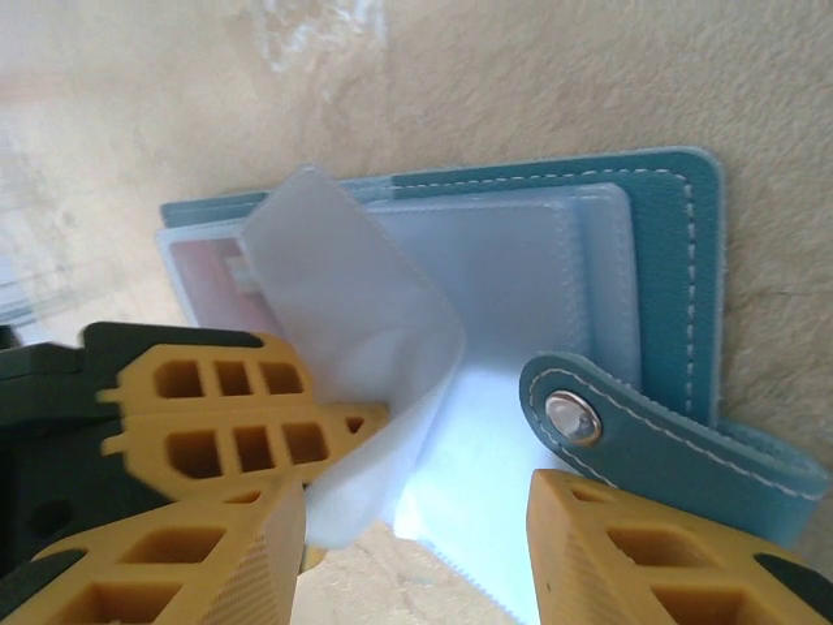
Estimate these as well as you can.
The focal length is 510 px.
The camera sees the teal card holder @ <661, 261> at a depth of 73 mm.
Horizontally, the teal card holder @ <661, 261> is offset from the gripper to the right.
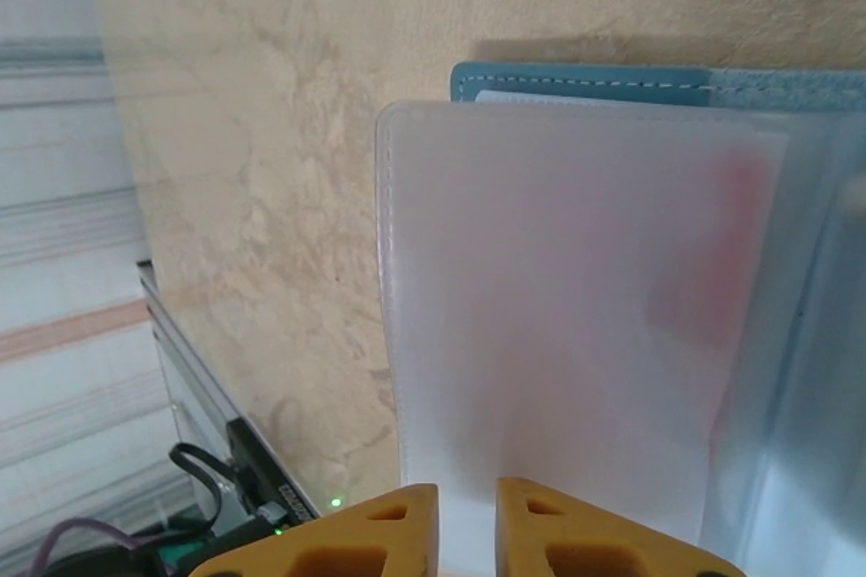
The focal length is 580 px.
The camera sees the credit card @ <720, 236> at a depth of 86 mm.
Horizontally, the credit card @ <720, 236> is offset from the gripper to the right.
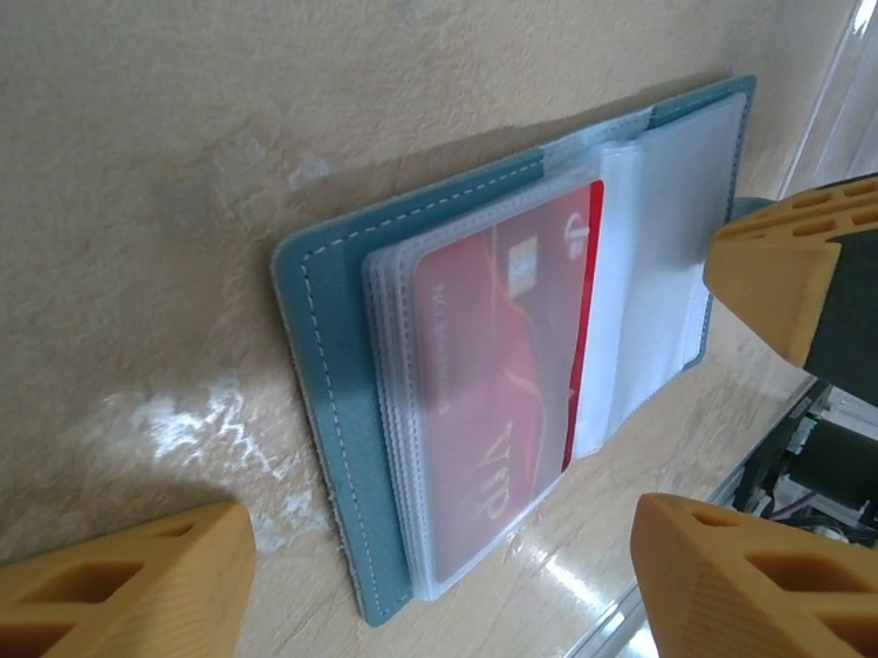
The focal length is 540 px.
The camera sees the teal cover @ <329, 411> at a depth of 92 mm.
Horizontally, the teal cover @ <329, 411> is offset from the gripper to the left.
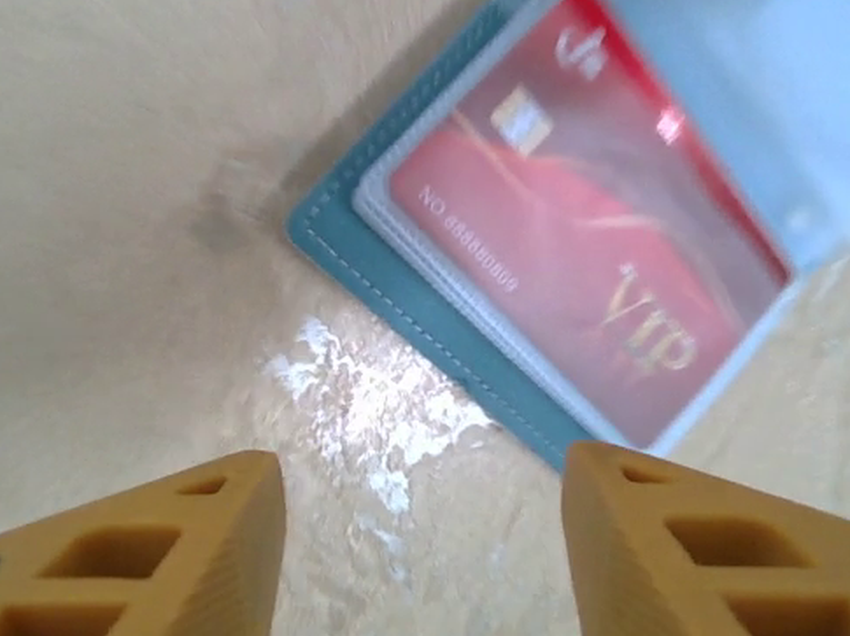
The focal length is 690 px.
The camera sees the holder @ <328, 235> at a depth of 126 mm.
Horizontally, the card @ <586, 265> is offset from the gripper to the right.
